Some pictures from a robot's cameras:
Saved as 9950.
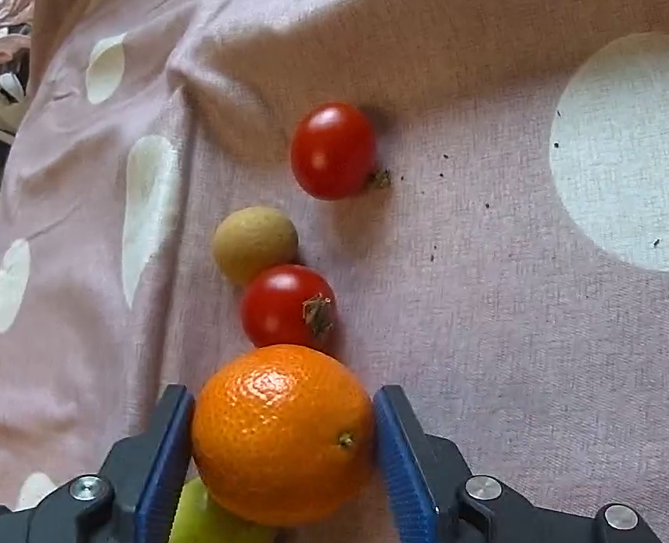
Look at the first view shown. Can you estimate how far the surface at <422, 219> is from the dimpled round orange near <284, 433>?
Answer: 7.3 cm
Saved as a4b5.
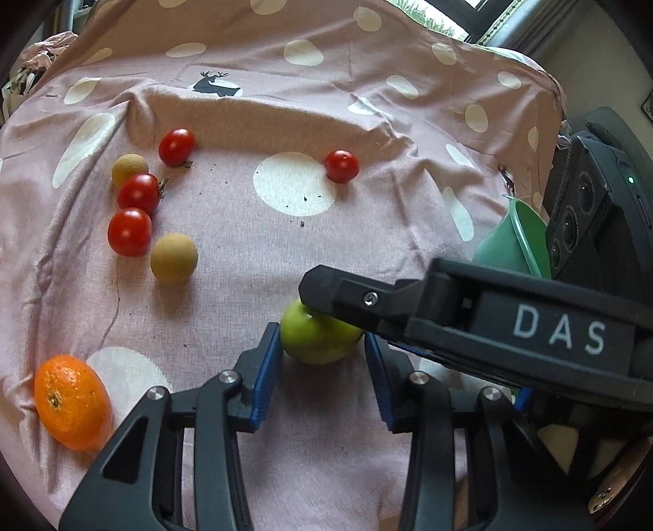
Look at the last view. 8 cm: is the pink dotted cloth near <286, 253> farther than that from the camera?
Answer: yes
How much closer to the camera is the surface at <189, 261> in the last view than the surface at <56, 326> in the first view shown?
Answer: 12.7 cm
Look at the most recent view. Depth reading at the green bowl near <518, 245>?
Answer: 13.7 cm
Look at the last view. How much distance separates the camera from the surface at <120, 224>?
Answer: 9.6 cm
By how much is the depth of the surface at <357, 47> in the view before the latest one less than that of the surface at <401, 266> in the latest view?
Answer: 3.1 cm
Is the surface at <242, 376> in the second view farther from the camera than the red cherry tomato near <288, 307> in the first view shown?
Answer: no
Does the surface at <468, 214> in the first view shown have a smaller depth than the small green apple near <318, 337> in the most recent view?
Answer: no
